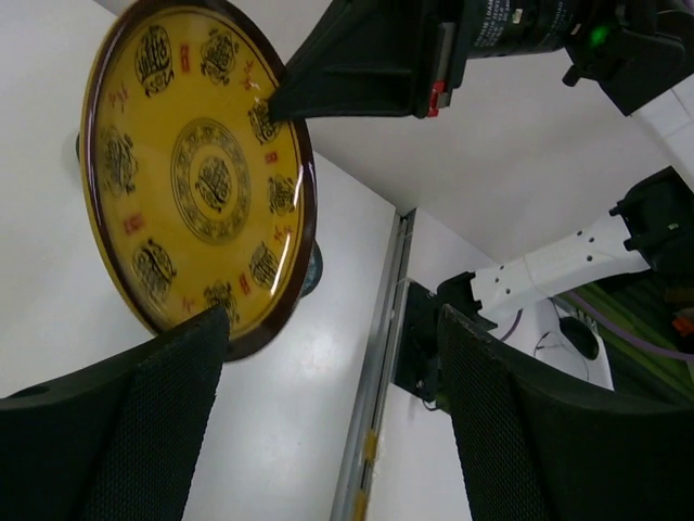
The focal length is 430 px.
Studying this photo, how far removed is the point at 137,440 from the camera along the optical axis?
0.284 ft

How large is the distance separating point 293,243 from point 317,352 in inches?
14.09

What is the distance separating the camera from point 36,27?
1.882 ft

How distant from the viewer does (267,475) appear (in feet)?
1.505

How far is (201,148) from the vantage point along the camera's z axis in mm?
184

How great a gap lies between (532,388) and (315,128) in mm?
745

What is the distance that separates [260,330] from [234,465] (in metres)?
0.317

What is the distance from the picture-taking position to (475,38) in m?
0.233

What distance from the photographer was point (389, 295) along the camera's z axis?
70.7 centimetres

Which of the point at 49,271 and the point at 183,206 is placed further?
the point at 49,271

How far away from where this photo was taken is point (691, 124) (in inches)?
12.44

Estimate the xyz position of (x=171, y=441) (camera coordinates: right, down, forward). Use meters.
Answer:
(-0.043, 0.043, 0.103)

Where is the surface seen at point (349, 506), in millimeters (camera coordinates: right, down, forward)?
(3, 281, 492)

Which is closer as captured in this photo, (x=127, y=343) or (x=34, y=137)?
(x=127, y=343)

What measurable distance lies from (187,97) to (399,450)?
514mm

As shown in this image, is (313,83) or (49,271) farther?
(49,271)

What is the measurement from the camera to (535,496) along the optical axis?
73mm

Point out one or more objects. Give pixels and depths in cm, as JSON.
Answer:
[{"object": "plate", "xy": [195, 174], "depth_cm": 18.1}]
